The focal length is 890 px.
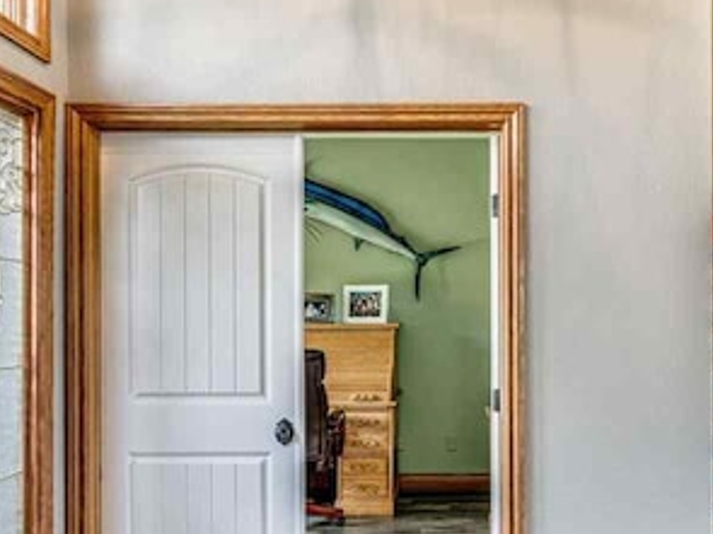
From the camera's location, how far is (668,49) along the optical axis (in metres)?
3.18

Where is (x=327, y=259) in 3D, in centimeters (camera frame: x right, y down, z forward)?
(-21, -5, 707)

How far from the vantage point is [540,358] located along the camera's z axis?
3180mm

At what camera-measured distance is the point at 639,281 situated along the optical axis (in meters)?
3.14

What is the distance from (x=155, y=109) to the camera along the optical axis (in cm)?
343

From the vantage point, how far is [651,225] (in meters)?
3.15

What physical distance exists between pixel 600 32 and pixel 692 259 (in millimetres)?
889

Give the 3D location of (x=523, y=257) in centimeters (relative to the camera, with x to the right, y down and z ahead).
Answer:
(61, -3, 319)

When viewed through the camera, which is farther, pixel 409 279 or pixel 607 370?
pixel 409 279

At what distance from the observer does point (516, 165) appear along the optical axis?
3.21m

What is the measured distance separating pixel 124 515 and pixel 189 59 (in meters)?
1.71

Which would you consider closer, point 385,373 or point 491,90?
point 491,90

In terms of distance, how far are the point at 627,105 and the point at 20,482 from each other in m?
2.49

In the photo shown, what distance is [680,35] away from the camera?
318 cm

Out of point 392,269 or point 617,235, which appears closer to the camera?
point 617,235

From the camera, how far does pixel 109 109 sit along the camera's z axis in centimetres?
345

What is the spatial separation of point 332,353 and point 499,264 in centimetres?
343

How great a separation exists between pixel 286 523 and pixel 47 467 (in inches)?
33.9

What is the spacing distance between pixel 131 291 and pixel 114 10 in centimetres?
102

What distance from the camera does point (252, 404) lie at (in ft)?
11.2

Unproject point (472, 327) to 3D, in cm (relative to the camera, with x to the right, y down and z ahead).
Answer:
(92, 48, 694)
